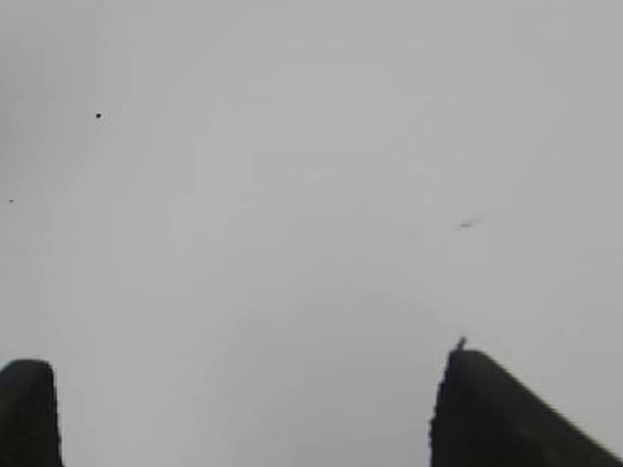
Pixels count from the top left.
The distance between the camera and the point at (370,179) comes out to 41.3cm.
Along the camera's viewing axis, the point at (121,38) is 48.0cm out.
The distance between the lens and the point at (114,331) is 36.5cm.
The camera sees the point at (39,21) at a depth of 49.0cm.
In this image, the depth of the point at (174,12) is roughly 49.2cm.
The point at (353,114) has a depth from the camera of 44.0cm.
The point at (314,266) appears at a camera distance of 38.4cm.
